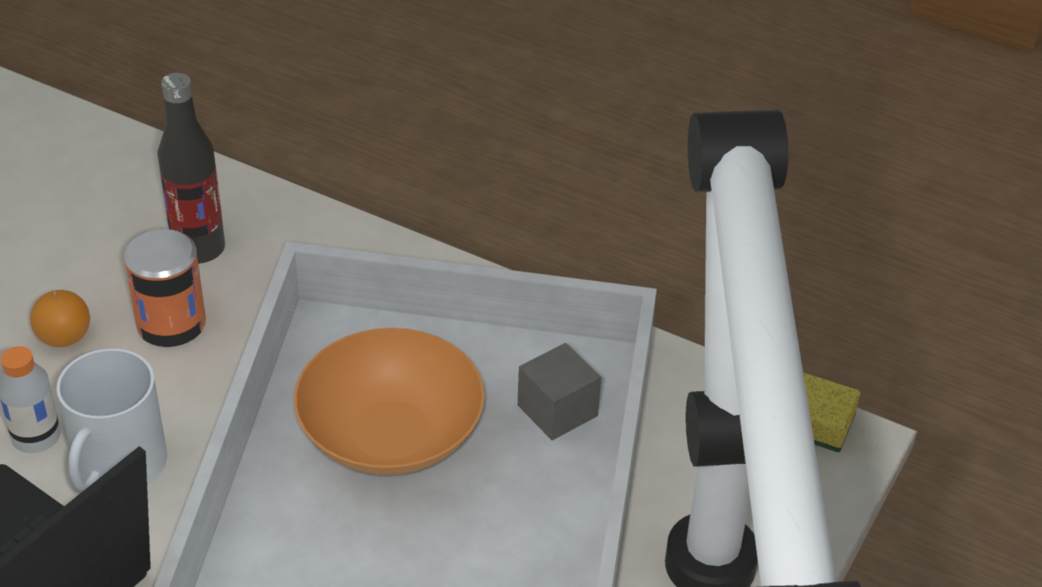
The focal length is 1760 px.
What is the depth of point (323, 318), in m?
1.907
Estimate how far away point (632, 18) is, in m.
3.590
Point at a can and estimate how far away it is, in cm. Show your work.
Location: (165, 287)
Opposite edges: (156, 230), (175, 346)
Apparent size = √((175 - 156)² + (346 - 230)²) = 118 px
Physical size ≈ 12.6 cm
Depth = focal length × physical size / apparent size = 1760 × 12.6 / 118 = 187.9 cm
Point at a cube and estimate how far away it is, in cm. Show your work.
Location: (558, 391)
Opposite edges: (523, 410), (595, 371)
Apparent size = √((595 - 523)² + (410 - 371)²) = 82 px
Physical size ≈ 8.7 cm
Depth = focal length × physical size / apparent size = 1760 × 8.7 / 82 = 186.7 cm
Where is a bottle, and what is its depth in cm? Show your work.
Location: (189, 172)
Opposite edges: (160, 172), (215, 164)
Apparent size = √((215 - 160)² + (172 - 164)²) = 56 px
Physical size ≈ 5.9 cm
Depth = focal length × physical size / apparent size = 1760 × 5.9 / 56 = 185.4 cm
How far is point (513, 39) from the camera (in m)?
3.527
